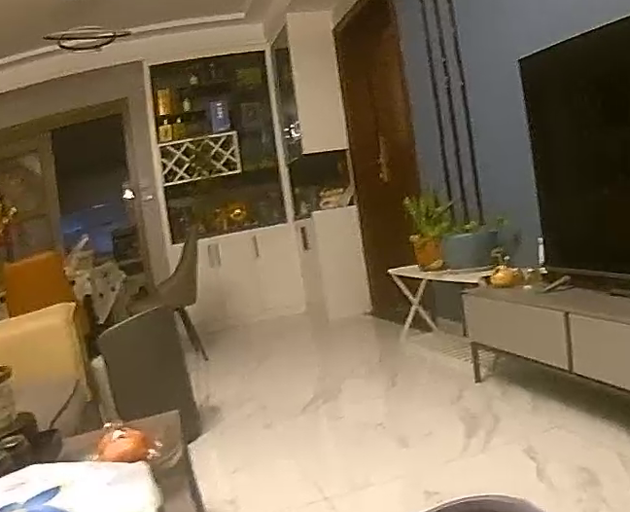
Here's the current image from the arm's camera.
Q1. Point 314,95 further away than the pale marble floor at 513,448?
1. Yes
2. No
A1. 1

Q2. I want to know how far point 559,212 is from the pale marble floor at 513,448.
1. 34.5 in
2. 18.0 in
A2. 1

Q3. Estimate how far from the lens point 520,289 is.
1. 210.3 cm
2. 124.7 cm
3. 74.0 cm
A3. 1

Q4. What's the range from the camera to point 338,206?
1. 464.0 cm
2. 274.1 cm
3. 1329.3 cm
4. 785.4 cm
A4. 1

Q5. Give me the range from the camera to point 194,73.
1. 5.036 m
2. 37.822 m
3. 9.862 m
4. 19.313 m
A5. 1

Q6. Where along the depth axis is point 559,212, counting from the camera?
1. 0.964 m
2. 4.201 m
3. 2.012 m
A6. 3

